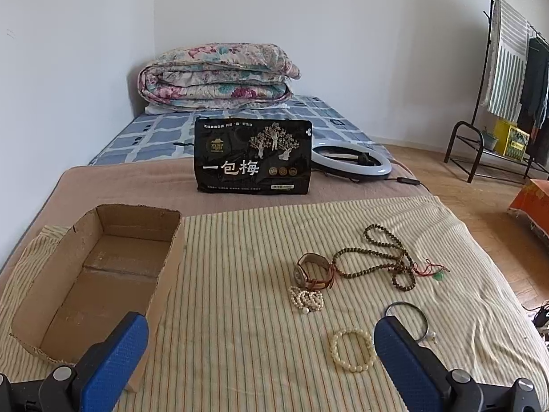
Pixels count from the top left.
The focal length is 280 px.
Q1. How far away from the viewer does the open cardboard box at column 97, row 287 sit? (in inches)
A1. 13.5 in from the camera.

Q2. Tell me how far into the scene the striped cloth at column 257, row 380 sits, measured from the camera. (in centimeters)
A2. 26.9 cm.

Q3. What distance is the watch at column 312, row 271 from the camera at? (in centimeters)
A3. Maybe 39.5 cm.

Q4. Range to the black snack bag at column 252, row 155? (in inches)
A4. Somewhere near 20.9 in.

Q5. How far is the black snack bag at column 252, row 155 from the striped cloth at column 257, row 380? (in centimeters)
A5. Roughly 41.1 cm.

